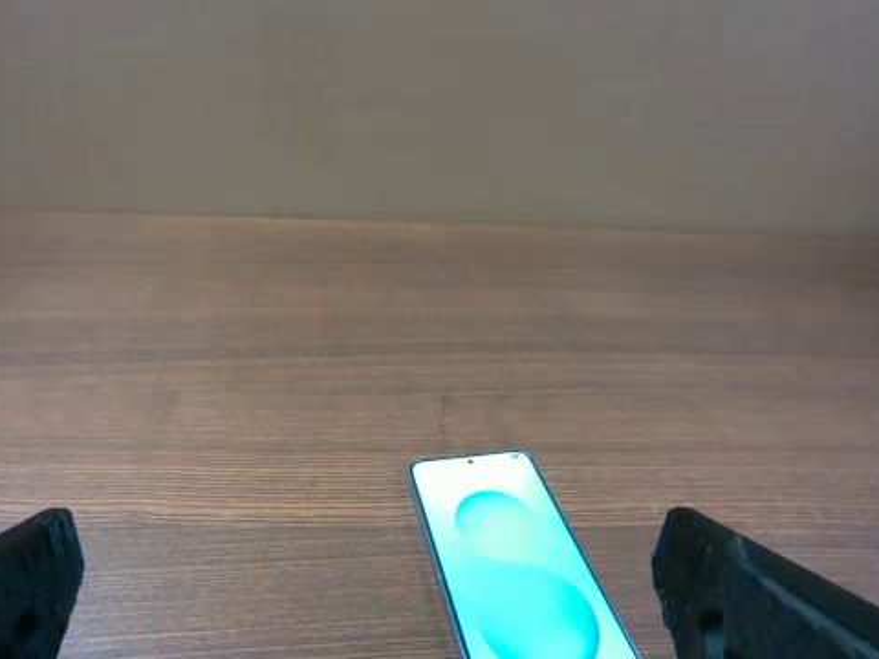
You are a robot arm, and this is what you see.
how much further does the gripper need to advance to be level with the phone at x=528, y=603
Approx. 11 cm.
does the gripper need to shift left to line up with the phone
no
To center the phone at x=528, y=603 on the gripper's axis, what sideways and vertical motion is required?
7 cm right, 14 cm down.
